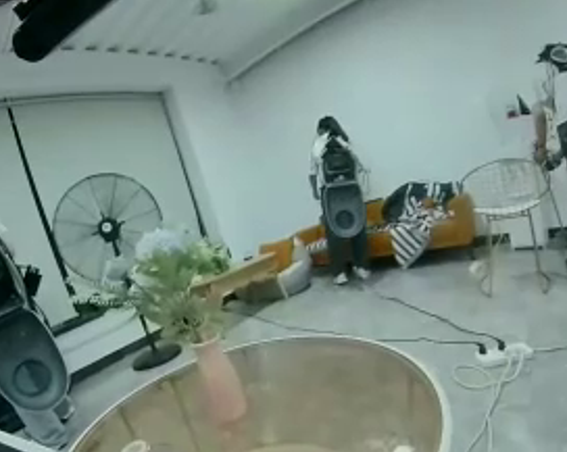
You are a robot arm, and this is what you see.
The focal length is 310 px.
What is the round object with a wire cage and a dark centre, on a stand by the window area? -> A large pedestal fan
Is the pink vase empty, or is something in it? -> The vase is holding flowers and greenery.
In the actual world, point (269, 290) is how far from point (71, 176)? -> approximately 210 cm
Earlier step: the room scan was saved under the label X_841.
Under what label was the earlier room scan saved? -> The room scan was saved under the label X_841.
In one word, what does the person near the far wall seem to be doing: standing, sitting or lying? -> Standing
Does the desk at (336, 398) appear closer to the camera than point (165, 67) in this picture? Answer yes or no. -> yes
